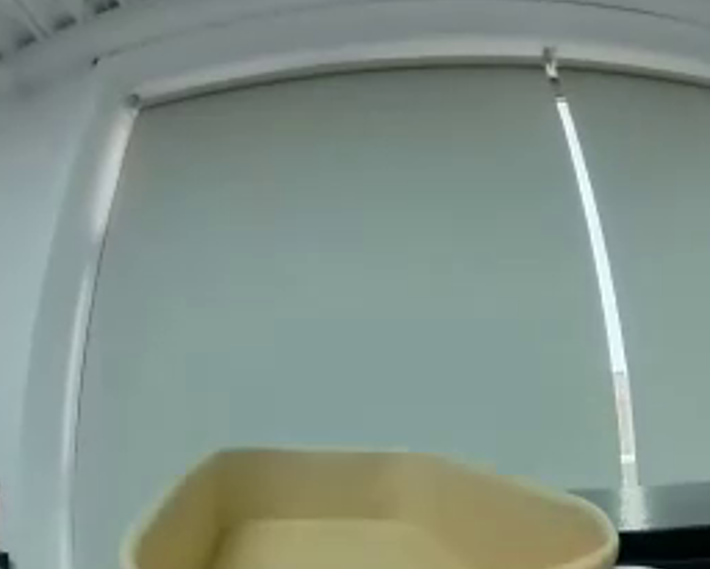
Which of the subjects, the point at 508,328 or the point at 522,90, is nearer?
the point at 508,328

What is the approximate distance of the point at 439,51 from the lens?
1.569 meters

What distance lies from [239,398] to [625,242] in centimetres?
130.0

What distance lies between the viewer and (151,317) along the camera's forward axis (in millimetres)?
1313

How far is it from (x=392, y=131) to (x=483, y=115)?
1.099ft

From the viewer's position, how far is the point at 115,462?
3.726ft

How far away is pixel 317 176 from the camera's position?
4.727ft

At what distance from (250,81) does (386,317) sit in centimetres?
114.5

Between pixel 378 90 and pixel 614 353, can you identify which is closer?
pixel 614 353

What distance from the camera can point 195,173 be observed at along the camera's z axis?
4.990ft

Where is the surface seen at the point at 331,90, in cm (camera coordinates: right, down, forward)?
(-9.1, -74.8, 160.0)

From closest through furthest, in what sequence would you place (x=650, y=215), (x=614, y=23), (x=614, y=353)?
(x=614, y=353) < (x=650, y=215) < (x=614, y=23)

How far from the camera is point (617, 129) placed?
1.412 m

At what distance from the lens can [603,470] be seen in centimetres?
97.2

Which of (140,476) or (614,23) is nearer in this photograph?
(140,476)

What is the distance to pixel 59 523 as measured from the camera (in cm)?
103.6

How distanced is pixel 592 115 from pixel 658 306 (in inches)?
30.06

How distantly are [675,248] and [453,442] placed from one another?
98.7 centimetres

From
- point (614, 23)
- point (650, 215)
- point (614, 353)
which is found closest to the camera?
point (614, 353)

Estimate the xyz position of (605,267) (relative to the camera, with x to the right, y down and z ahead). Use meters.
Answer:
(0.775, -0.078, 1.204)

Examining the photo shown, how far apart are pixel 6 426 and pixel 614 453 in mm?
1806

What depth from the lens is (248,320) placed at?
4.145 ft

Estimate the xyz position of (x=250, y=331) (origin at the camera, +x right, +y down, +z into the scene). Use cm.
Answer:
(-31.6, 13.7, 124.8)
